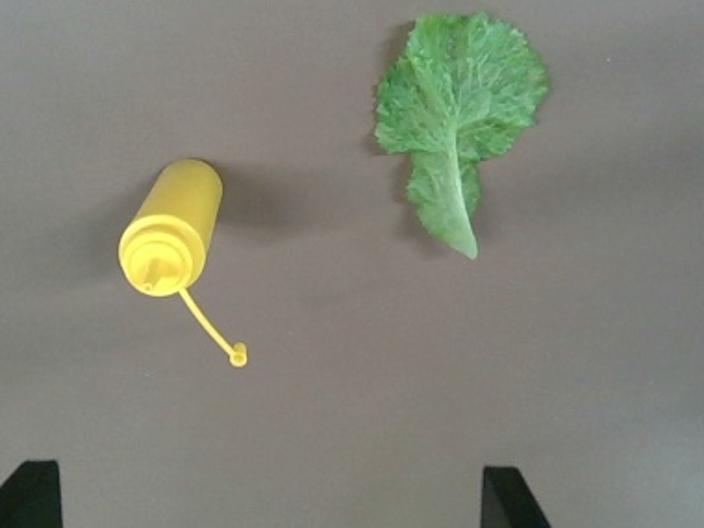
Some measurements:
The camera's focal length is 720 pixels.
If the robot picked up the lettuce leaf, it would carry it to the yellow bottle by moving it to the left in the frame.
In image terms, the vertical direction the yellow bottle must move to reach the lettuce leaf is up.
